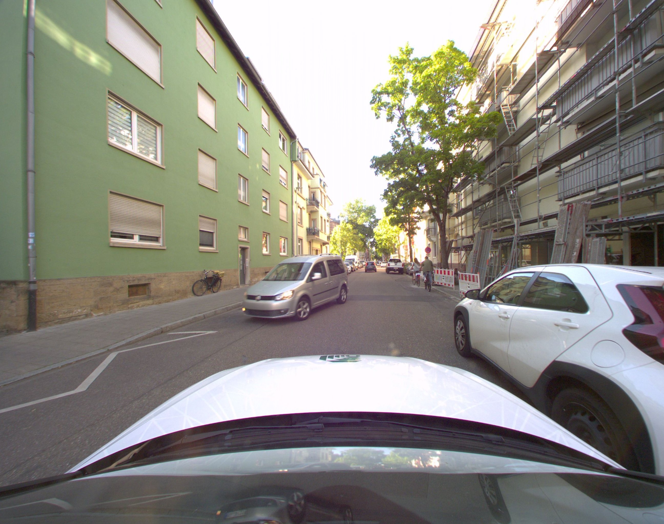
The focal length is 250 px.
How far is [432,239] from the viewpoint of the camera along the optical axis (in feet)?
97.6

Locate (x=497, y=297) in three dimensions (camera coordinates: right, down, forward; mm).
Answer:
(2179, 489, 3360)

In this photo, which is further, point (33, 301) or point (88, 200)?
point (88, 200)

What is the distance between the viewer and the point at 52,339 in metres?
5.21

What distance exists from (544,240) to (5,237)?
15718 mm

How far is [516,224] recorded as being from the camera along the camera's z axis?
1143 cm

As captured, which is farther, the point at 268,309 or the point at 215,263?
the point at 215,263

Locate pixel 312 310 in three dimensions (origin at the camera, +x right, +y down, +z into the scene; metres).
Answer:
(-0.69, 1.41, 7.04)

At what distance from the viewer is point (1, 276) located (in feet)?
18.6

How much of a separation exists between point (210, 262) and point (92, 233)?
506 cm

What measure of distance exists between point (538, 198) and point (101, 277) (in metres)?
16.5

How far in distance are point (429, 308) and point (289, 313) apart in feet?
15.0

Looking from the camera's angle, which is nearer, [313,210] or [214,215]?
[214,215]

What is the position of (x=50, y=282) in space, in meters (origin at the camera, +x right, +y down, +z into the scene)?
(-6.87, 0.53, 5.96)

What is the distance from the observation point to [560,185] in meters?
8.74

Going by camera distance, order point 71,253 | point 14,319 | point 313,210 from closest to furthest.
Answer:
point 14,319, point 71,253, point 313,210

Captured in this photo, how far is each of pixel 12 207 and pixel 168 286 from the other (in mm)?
4413

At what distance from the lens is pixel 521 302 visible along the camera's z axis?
2699mm

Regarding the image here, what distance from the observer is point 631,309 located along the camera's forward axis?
1.60m

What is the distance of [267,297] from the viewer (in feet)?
21.5

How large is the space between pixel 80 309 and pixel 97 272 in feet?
3.43

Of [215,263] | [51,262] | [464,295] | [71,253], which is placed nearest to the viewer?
[464,295]

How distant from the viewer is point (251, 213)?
15815mm
